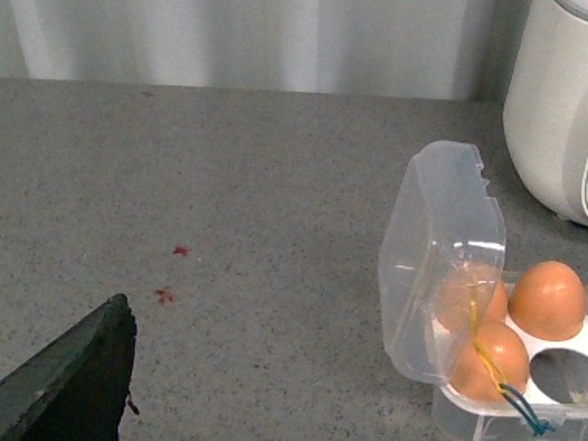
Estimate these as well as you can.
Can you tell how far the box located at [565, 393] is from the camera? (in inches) 11.7
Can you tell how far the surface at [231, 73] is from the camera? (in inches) 26.7
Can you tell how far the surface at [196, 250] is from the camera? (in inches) 17.7
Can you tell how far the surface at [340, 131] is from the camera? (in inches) 24.6
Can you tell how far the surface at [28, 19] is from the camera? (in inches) 26.3
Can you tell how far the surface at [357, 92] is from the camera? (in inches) 26.4
